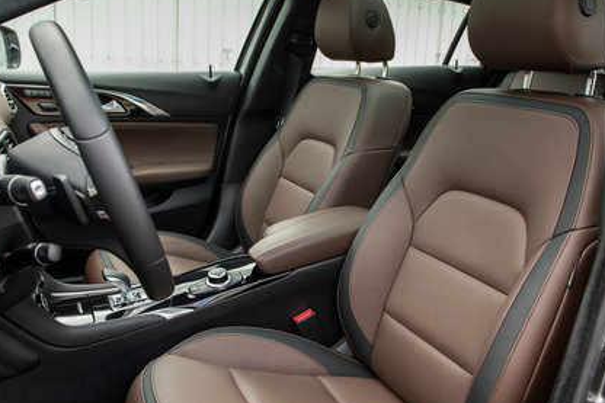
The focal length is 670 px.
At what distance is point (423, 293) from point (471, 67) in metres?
2.27

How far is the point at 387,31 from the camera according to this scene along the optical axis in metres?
2.31

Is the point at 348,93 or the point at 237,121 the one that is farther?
the point at 237,121

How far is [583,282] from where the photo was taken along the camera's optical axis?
1.15 m

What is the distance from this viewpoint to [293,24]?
9.03ft

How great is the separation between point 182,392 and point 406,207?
2.11 ft

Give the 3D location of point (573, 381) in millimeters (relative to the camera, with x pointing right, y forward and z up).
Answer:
(419, 1010, -278)

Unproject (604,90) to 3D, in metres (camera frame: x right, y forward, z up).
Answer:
(1.05, 2.31, 0.38)

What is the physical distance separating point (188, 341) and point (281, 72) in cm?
156

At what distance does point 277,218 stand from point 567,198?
1.35 meters

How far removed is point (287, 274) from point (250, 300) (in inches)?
4.5

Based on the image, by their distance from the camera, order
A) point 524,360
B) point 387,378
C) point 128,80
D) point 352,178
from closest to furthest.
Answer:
point 524,360, point 387,378, point 352,178, point 128,80

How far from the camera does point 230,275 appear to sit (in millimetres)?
1687

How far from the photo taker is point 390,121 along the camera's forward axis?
7.37 feet

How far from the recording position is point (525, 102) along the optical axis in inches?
54.1

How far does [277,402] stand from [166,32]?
2.10 meters

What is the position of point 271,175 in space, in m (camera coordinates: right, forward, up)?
(-0.12, 2.50, 0.10)

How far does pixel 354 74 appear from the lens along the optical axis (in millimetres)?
2490

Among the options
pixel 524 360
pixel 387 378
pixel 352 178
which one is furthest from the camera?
pixel 352 178

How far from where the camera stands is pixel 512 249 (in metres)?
1.28

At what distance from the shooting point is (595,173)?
46.2 inches

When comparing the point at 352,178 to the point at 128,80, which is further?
the point at 128,80
